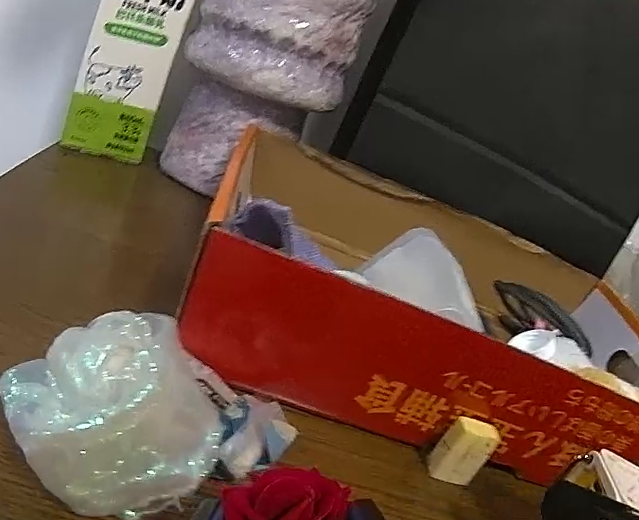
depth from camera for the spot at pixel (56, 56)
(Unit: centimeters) 53.8 centimeters
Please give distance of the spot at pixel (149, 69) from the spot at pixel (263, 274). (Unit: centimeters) 29.4 centimeters
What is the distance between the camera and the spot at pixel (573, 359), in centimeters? 34.4 centimeters
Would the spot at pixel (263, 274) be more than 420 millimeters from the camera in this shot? No
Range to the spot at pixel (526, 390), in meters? 0.262 meters
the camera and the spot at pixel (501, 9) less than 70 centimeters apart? Yes
